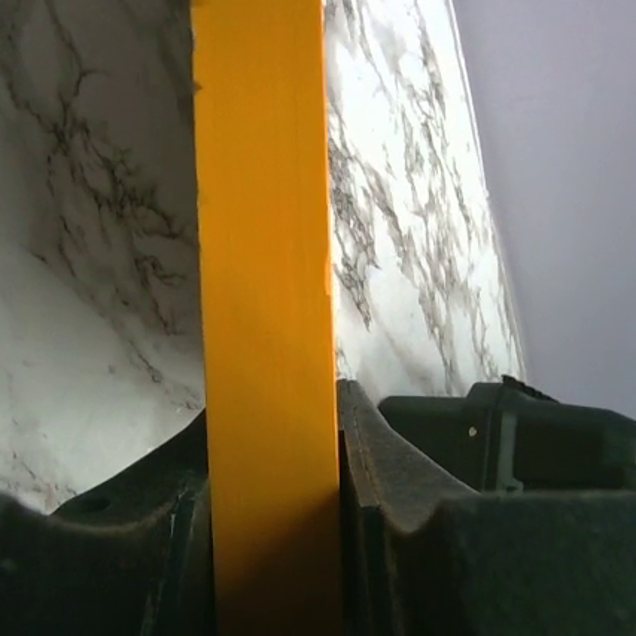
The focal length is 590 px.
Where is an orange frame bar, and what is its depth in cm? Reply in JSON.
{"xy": [258, 2], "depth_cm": 9.2}
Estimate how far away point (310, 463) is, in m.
0.092
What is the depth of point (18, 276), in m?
0.262
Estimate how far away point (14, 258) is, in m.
0.260
